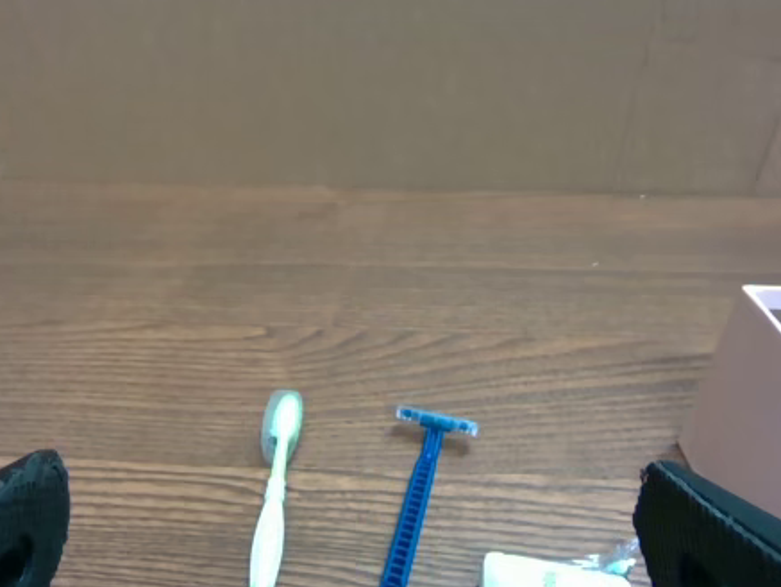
If the two objects switched spots, which would shift right in the camera's view, the blue razor at (440, 425) or the toothbrush handle at (270, 525)?
(a) the blue razor (b) the toothbrush handle
b
In the camera's view, would moving the gripper a little to the right bring it sideways nearer to the blue razor at (440, 425)?
(a) no (b) yes
b
